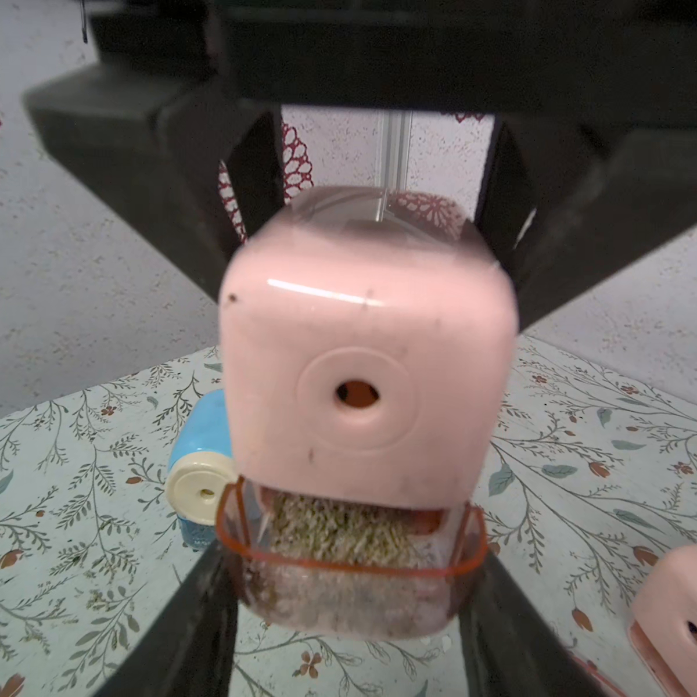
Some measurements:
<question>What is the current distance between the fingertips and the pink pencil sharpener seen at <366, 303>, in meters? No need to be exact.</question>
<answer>0.07 meters from the fingertips.</answer>
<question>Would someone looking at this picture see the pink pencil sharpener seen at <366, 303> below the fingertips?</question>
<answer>No.</answer>
